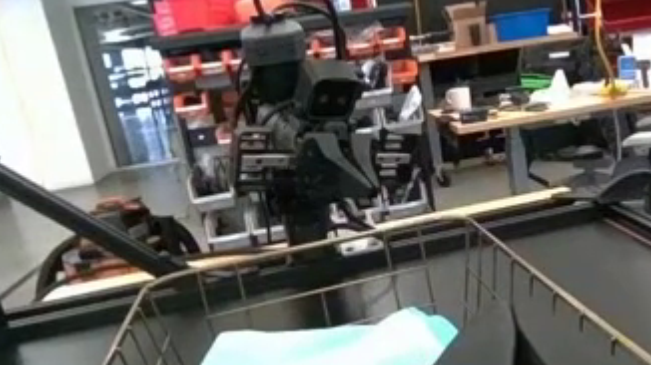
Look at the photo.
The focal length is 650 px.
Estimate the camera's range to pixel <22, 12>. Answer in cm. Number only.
548.3
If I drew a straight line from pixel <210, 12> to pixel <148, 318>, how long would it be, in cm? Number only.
190.1
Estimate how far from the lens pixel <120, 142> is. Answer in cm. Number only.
566.9
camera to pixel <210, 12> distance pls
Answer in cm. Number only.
248.1
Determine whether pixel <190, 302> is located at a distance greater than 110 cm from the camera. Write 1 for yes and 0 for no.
0
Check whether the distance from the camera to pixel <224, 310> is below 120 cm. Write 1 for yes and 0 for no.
1
